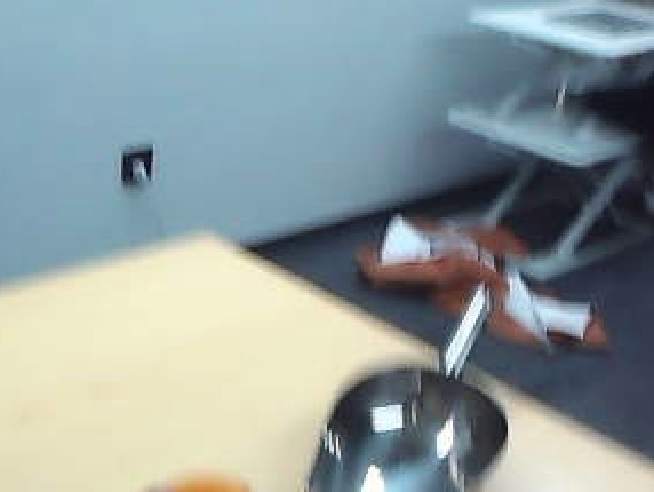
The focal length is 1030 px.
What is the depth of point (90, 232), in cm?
239.7
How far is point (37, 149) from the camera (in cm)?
221.5
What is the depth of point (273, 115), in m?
2.670
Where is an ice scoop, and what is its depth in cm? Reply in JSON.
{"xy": [405, 458], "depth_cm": 70.7}
